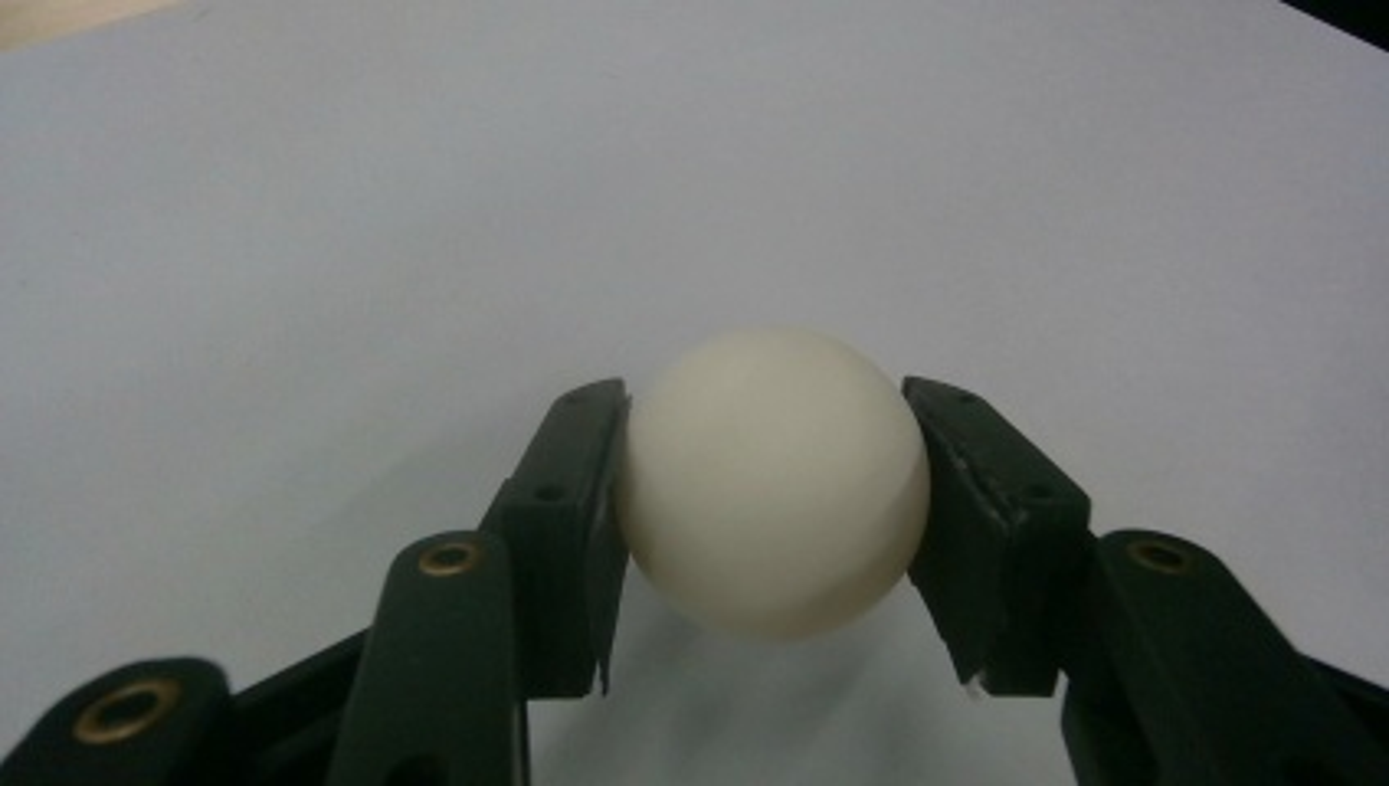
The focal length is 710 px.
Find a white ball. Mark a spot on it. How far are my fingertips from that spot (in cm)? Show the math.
Where the fingertips would meet: at (755, 440), depth ≈ 11.4 cm
White ball: at (774, 483), depth ≈ 6.6 cm
Forward = object depth − fingertip depth = 6.6 − 11.4 = -4.8 cm
Right of the fingertips ≈ -0.2 cm
Down from the fingertips ≈ 0.1 cm
Distance = √(forward² + right² + down²) = √((-4.8)² + (-0.2)² + 0.1²) = 4.8 cm
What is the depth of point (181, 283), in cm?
14.5
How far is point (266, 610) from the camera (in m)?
0.115
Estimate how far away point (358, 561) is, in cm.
12.1
